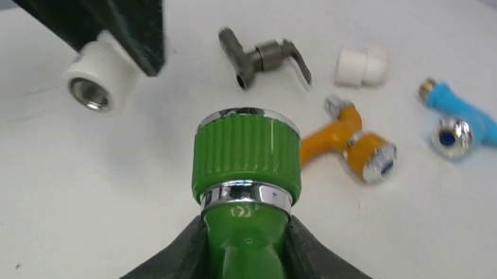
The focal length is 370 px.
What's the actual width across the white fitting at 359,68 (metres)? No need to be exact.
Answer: 0.04 m.
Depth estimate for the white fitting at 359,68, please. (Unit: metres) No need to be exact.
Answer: 0.39 m.
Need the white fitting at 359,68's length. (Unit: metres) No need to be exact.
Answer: 0.05 m.
